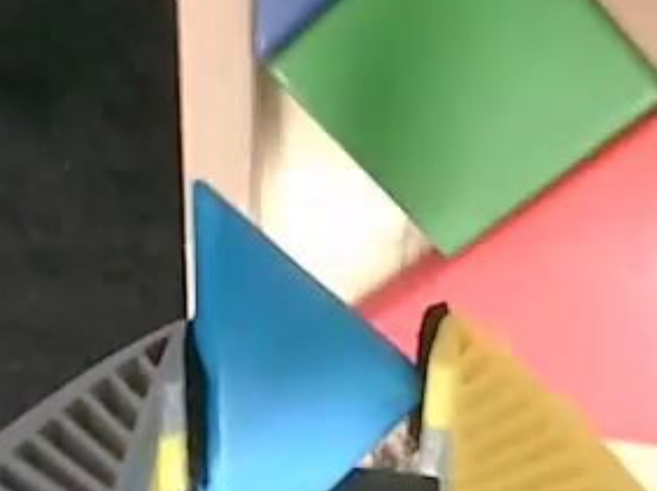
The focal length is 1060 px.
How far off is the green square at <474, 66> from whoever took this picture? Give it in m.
0.136 meters or so.
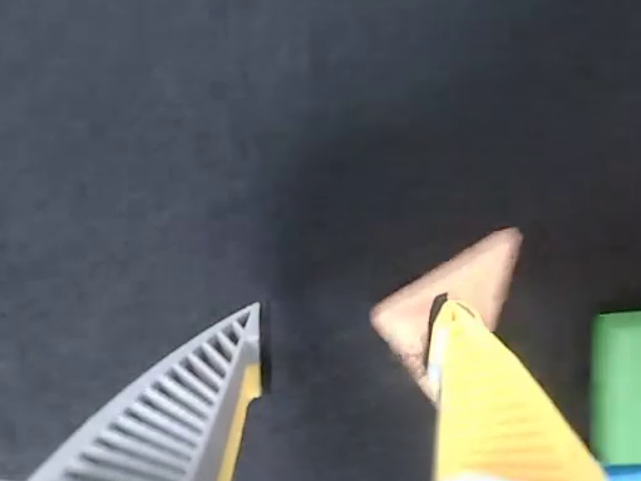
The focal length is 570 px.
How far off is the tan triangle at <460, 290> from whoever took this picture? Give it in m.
0.125 meters or so.
